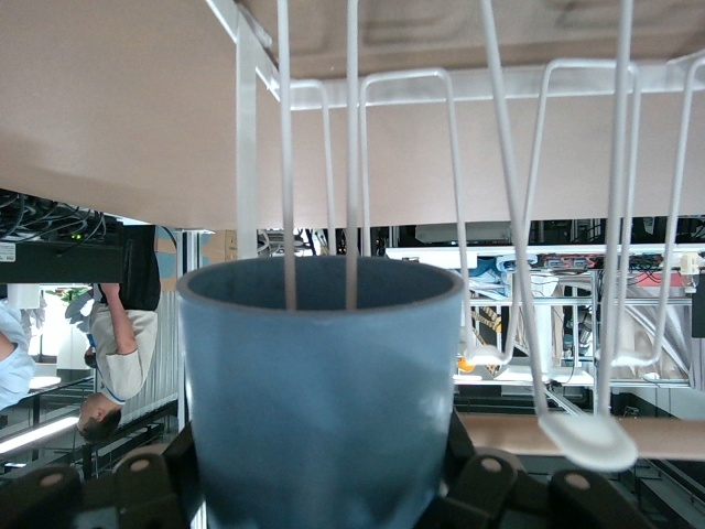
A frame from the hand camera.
<question>What's the length of the vector from the point at (77, 154) to the point at (647, 176)? (Unit: inches) Round it. Spell it out.</question>
<answer>Twenty-three inches</answer>
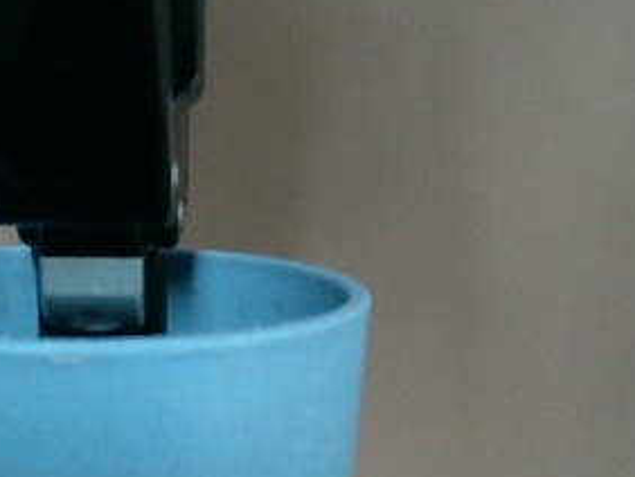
<question>What's the length of the vector from the point at (606, 34) to the point at (316, 464)? (Unit: inches) Round it. Spell it out.</question>
<answer>Seventeen inches</answer>
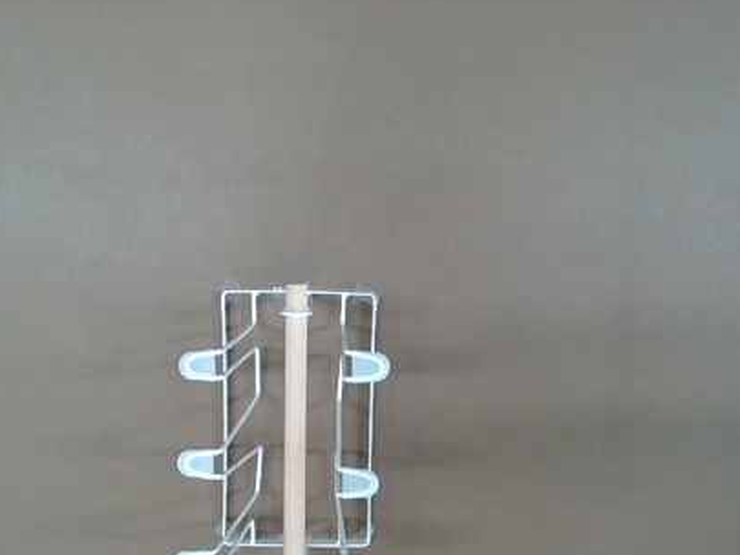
<question>What's the length of the vector from the point at (26, 121) to the point at (640, 408)? (Unit: inches) Round it. Spell it out.</question>
<answer>Twenty-three inches</answer>
